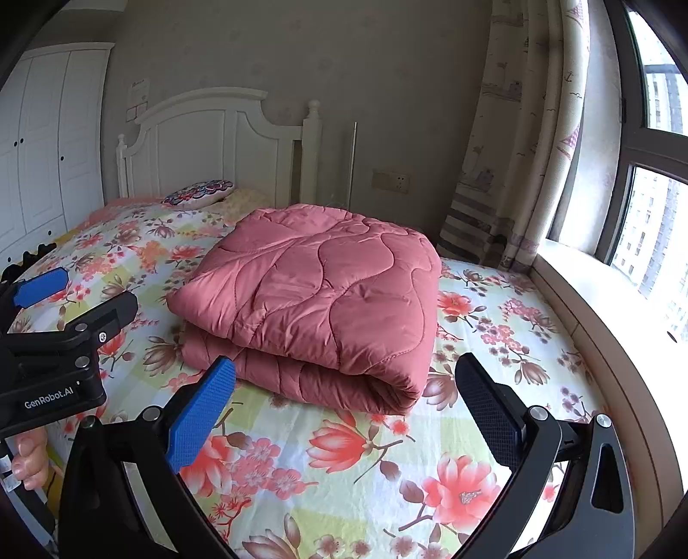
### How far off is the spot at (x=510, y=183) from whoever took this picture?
62.6 cm.

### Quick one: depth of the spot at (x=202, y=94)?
102.6 cm.

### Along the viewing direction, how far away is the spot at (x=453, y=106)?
94.5 cm.

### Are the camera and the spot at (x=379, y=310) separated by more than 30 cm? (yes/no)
No.

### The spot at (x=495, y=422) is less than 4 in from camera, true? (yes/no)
Yes.

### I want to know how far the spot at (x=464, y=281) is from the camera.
50.0 cm.

